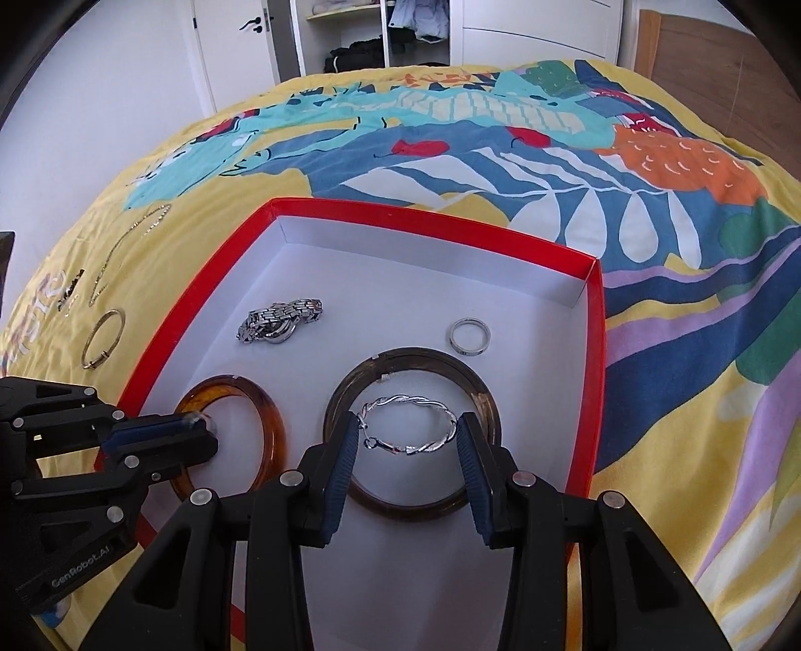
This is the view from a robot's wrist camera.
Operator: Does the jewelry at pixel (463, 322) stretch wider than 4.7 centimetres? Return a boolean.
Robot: False
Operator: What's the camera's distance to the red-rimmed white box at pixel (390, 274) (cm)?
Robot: Estimated at 17.5 centimetres.
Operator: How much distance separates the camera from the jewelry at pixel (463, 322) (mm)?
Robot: The camera is 156 millimetres from the jewelry at pixel (463, 322).
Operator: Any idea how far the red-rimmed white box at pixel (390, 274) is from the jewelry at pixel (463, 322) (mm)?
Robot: Straight line: 52 millimetres.
